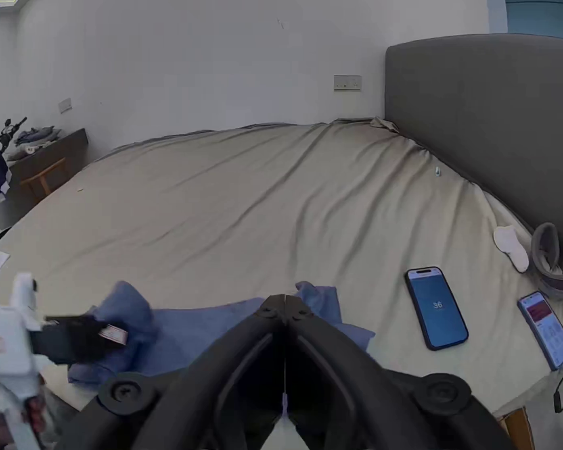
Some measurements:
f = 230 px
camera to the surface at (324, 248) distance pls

Close to 43.5 centimeters.

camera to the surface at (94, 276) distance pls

Close to 39.3 centimeters.

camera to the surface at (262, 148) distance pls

Close to 95.6 centimeters.

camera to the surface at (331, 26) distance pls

Close to 97.7 centimeters.

